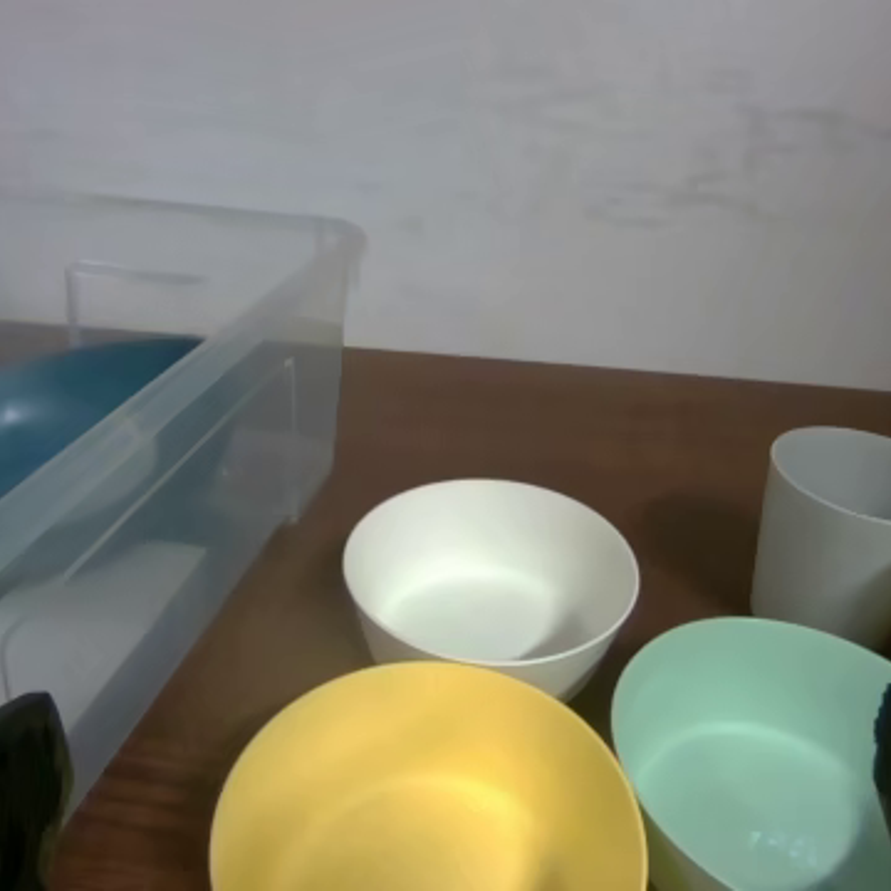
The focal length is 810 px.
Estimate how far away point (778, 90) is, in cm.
51.4
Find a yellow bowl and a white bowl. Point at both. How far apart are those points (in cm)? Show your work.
Yellow bowl: at (424, 780), depth ≈ 27.9 cm
White bowl: at (491, 568), depth ≈ 38.0 cm
Difference in the image plane ≈ 6.5 cm
Depth difference = 38.0 − 27.9 = 10.1 cm
Total distance = √(difference in the image plane² + depth difference²) = √(6.5² + 10.1²) = 12.0 cm
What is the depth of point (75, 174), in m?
0.586
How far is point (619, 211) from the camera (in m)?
0.560
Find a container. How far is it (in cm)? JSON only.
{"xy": [68, 295], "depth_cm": 46.0}
